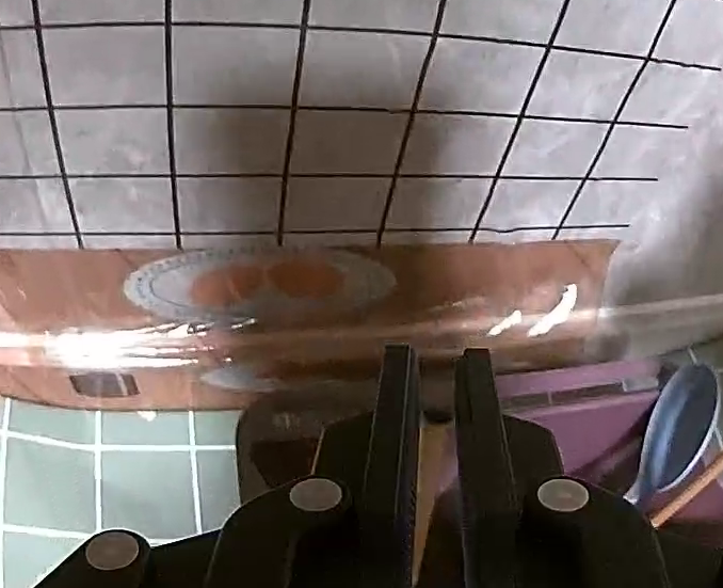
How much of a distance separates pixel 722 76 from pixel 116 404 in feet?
1.044

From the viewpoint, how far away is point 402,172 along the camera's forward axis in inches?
9.34

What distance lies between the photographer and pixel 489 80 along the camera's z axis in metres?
0.207

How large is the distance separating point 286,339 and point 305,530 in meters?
0.237

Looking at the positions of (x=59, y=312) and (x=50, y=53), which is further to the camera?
(x=59, y=312)

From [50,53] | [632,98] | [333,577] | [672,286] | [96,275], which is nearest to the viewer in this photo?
[333,577]

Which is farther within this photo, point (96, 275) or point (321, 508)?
point (96, 275)

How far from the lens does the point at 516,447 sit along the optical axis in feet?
0.320

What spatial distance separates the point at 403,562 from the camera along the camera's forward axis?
7.6 cm

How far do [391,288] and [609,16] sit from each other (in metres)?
0.153

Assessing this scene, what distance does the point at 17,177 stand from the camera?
21.0cm

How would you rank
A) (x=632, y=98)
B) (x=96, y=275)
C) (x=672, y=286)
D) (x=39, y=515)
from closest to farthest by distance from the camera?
(x=632, y=98), (x=96, y=275), (x=39, y=515), (x=672, y=286)

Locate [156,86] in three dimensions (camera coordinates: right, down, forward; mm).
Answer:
(-65, -62, 190)

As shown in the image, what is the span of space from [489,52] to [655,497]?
0.640ft

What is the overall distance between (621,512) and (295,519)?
0.135ft

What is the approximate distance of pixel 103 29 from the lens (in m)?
0.170

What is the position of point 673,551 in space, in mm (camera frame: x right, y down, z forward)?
(38, 34, 72)

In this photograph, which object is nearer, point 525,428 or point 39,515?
point 525,428

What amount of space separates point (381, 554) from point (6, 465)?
0.279 m

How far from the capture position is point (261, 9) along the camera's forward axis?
173 millimetres

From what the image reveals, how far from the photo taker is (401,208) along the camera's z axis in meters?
0.253

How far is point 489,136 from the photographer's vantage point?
0.749 feet

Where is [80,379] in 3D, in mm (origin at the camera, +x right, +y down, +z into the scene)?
(-137, 45, 299)
